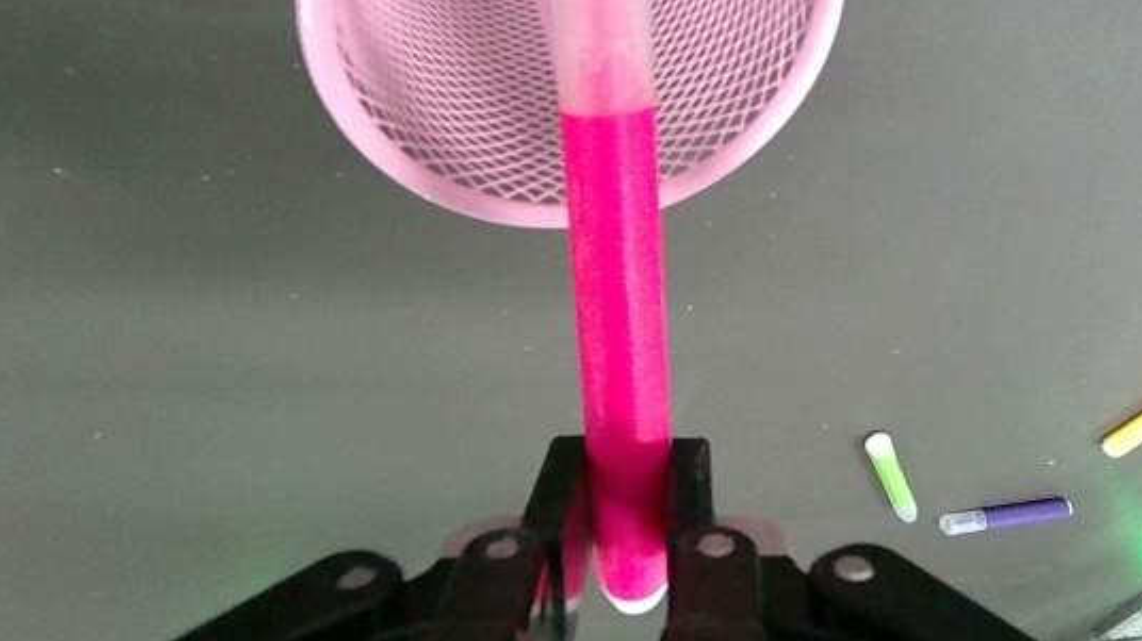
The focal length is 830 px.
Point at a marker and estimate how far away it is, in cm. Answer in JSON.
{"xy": [616, 288], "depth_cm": 13.2}
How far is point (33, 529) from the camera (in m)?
0.339
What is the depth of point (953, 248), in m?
0.379
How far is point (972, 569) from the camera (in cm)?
74.7
